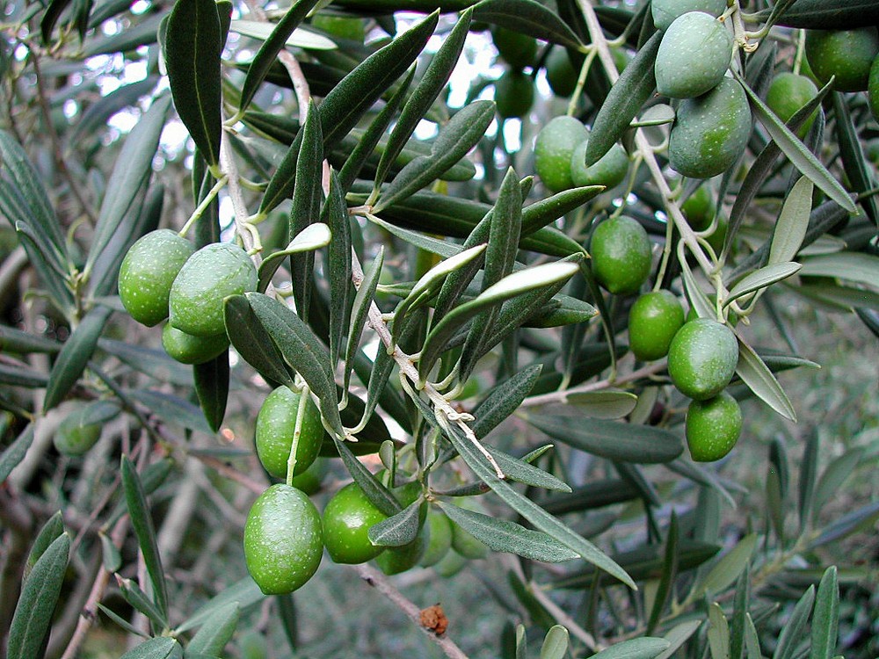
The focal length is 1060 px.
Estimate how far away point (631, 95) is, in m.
0.259
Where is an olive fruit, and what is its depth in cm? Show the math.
Position in the image: (282, 539)
Endpoints: (279, 594), (285, 485)
Apparent size = √((285 − 279)² + (594 − 485)²) = 109 px
Actual size ≈ 2.4 cm
Distance from the camera = focal length × actual size / apparent size = 1060 × 2.4 / 109 = 23.3 cm
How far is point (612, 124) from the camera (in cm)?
25.9
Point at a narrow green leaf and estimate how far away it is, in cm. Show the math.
Position in the image: (306, 206)
Endpoints: (301, 316), (311, 102)
Apparent size = √((311 − 301)² + (316 − 102)²) = 214 px
Actual size ≈ 4.9 cm
Distance from the camera = focal length × actual size / apparent size = 1060 × 4.9 / 214 = 24.3 cm
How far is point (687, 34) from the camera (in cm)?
23.8
